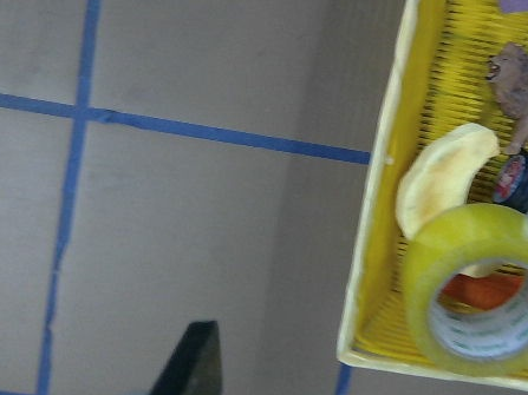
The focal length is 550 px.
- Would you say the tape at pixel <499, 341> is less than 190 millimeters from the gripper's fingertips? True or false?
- false
